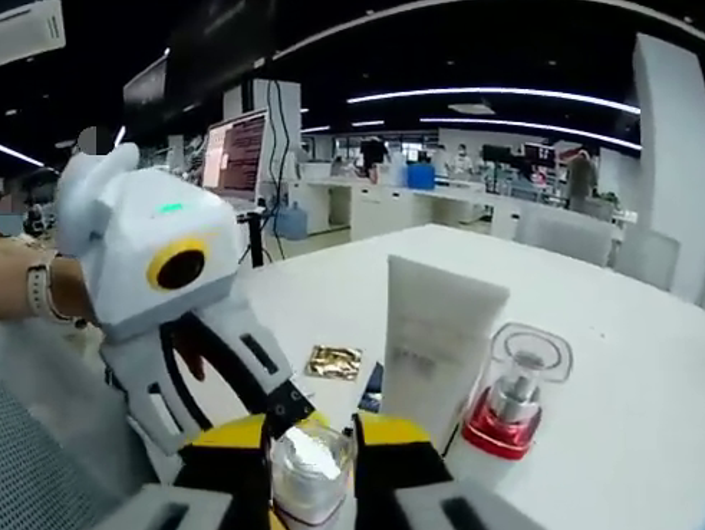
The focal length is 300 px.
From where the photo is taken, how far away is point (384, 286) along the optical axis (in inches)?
23.28

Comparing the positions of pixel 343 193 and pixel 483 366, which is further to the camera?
pixel 343 193

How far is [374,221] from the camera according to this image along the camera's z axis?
3047mm

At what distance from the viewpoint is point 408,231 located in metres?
1.060

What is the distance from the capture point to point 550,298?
21.46 inches

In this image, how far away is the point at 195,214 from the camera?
0.327 feet

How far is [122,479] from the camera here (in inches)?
6.09

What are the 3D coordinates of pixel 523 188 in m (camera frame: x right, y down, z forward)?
(2.149, -0.957, 3.259)

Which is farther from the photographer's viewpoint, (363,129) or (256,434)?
(363,129)

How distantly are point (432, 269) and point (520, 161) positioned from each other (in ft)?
16.978

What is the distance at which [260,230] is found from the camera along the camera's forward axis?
841mm

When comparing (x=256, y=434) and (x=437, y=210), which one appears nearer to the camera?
(x=256, y=434)

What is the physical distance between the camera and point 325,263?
71.6 centimetres

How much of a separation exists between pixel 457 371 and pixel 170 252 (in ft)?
0.425

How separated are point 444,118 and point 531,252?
503.0cm

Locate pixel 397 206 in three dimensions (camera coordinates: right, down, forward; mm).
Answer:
(428, -559, 2824)

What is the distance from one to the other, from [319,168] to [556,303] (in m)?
3.683
